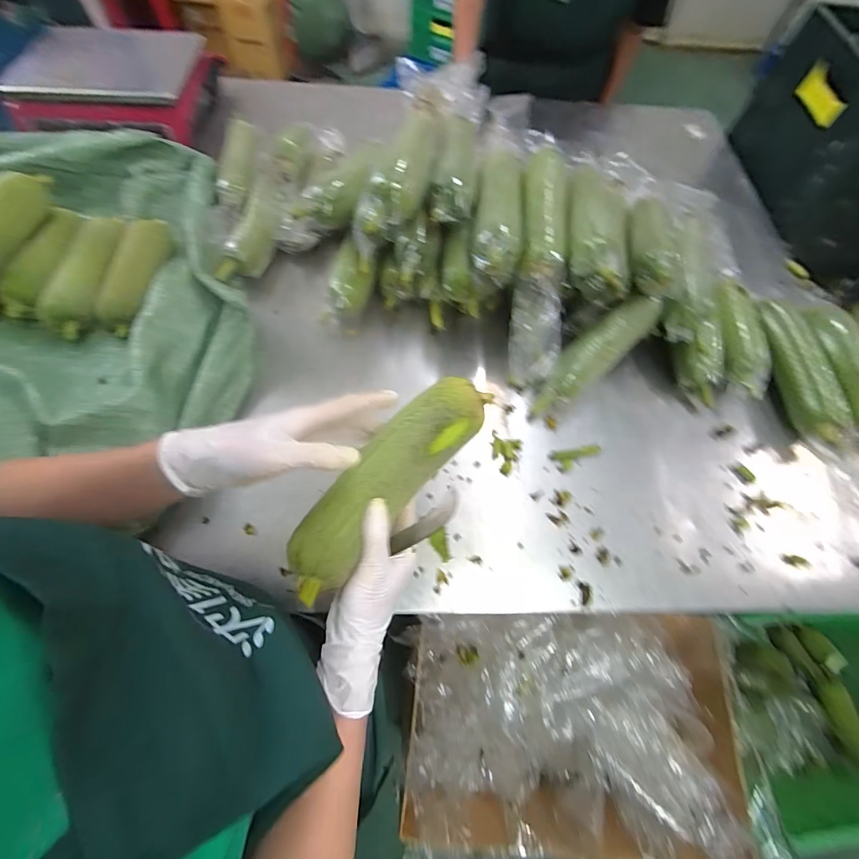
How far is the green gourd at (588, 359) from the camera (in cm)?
55.5
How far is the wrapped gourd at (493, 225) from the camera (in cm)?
54.7
